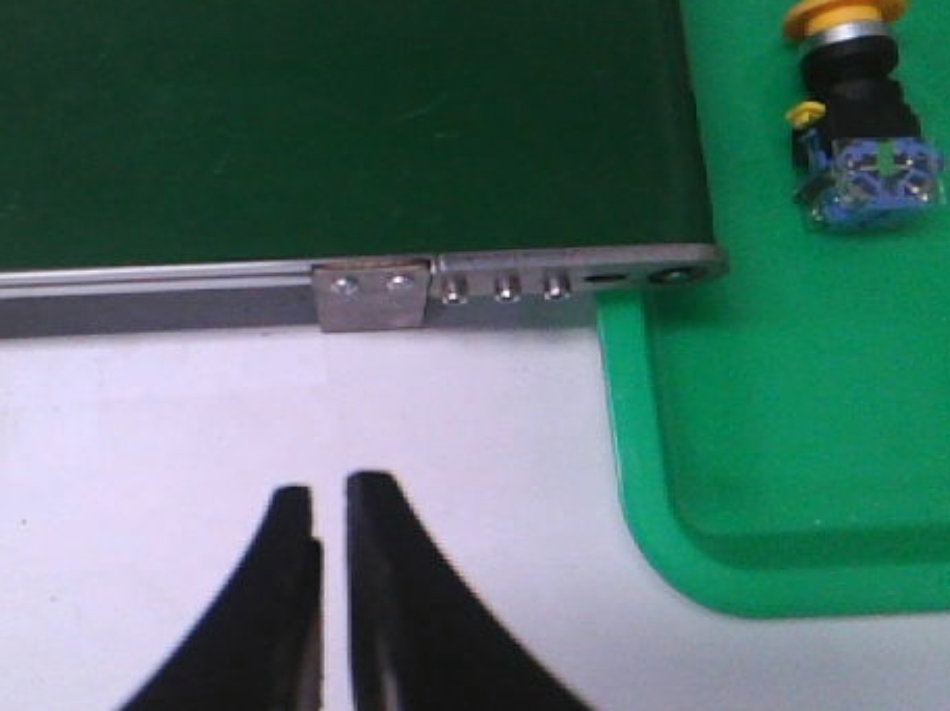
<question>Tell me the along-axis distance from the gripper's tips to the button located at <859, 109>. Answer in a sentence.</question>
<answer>Moving straight along its axis, the tool tip reaches the level of the button located at <859, 109> after 22.2 centimeters.</answer>
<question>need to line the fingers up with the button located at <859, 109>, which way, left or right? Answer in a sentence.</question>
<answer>To bring the tool in line with the button located at <859, 109>, nudge it right.</answer>
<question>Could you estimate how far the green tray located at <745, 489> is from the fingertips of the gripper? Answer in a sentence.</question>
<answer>Distance from the claw tips to the green tray located at <745, 489> is estimated at 23.9 centimeters.</answer>
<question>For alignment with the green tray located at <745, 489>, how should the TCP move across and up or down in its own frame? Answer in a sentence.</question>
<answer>The sideways and vertical offset from the gripper's axis to the green tray located at <745, 489> is 12.8 centimeters right and 10.1 centimeters down.</answer>
